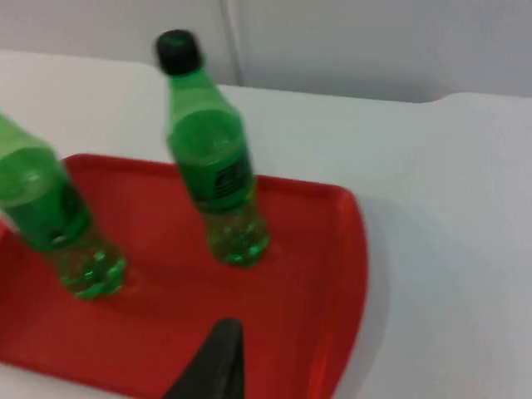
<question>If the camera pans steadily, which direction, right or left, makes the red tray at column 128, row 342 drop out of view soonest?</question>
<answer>right</answer>
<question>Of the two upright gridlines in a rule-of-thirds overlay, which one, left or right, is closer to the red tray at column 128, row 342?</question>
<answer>left</answer>
